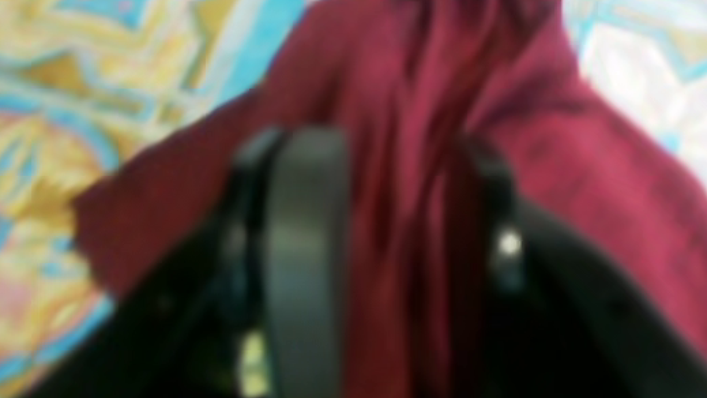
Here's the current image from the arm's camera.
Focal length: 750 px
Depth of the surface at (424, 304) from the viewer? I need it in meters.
0.179
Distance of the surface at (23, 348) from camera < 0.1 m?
no
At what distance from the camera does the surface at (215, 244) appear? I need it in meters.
0.093
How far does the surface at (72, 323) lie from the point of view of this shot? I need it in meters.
0.210
